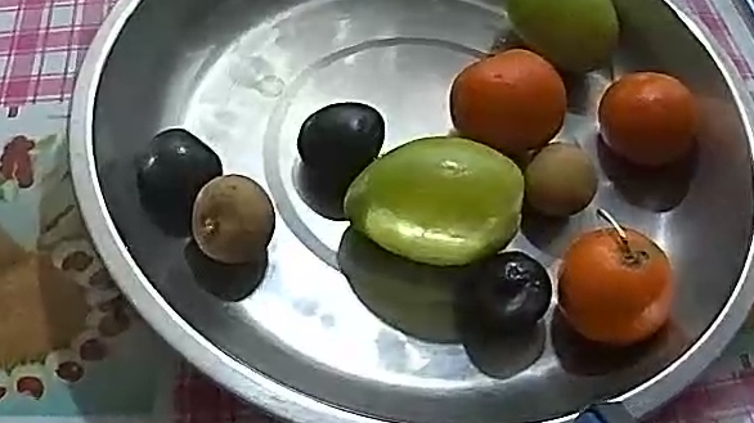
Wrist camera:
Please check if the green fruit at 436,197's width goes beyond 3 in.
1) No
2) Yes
1) No

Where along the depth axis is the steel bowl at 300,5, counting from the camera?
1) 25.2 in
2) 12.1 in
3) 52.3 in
2) 12.1 in

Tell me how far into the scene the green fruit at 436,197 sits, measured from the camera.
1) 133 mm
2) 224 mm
2) 224 mm

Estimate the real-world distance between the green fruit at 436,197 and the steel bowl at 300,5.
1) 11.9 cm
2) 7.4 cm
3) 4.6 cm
1) 11.9 cm

